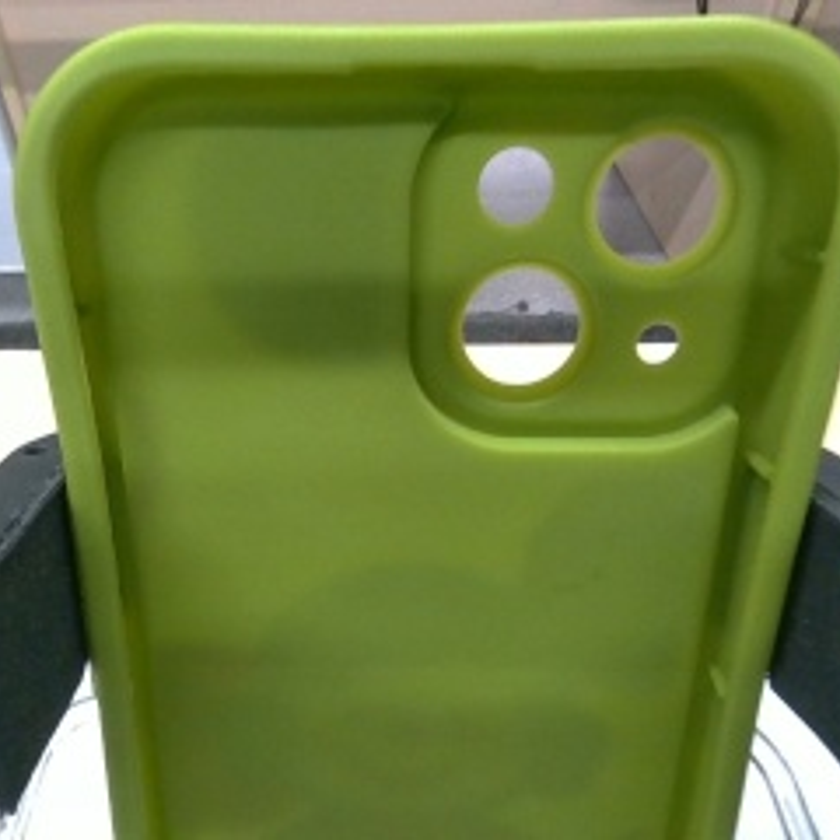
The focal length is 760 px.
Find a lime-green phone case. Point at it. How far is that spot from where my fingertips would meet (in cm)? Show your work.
Where the fingertips would meet: pixel (404, 463), depth ≈ 11.2 cm
Lime-green phone case: pixel (428, 526), depth ≈ 8.0 cm
Ahead = object depth − fingertip depth = 8.0 − 11.2 = -3.2 cm
Right of the fingertips ≈ 0.0 cm
Down from the fingertips ≈ 0.5 cm
Total distance = √(ahead² + right² + down²) = √((-3.2)² + 0.0² + 0.5²) = 3.2 cm
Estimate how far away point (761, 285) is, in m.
0.072
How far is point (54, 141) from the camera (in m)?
0.064
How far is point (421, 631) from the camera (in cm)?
8.3
